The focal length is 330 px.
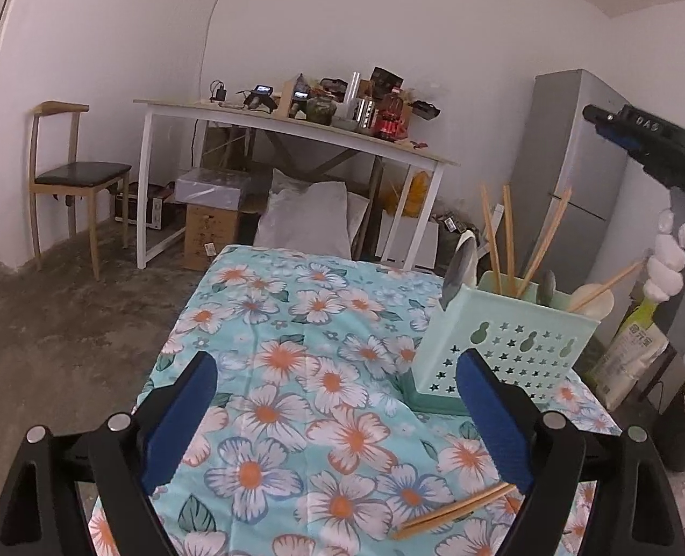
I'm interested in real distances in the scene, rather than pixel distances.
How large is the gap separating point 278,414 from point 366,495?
94mm

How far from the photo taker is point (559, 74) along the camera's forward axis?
1.58 m

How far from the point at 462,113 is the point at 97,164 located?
229.2 centimetres

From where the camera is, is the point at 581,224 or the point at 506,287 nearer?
the point at 506,287

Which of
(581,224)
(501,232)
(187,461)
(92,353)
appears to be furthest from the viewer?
(501,232)

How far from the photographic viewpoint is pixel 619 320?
1608 mm

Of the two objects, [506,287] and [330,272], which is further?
[330,272]

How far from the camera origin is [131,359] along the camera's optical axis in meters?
0.83

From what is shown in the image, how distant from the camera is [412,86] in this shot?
6.567 ft

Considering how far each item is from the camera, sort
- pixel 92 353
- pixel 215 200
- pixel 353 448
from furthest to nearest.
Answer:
pixel 215 200 > pixel 92 353 > pixel 353 448

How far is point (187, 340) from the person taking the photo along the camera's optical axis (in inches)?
12.39

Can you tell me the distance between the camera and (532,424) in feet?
0.23

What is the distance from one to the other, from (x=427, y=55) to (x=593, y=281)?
2034 millimetres

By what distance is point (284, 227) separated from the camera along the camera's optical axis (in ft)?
5.05

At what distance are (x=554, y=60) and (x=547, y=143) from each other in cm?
89.4

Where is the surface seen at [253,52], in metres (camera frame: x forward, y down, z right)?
(1.940, -1.645, -0.647)

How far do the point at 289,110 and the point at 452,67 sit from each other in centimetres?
143.7

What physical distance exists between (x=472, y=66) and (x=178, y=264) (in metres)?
2.32

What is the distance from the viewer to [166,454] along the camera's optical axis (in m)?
0.07

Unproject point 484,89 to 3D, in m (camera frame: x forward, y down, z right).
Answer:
(1.976, -1.369, 1.052)

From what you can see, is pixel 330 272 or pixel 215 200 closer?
pixel 330 272

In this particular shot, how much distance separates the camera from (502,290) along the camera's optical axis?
314 mm

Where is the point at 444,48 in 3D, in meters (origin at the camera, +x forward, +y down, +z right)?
(1.871, -1.640, 0.742)
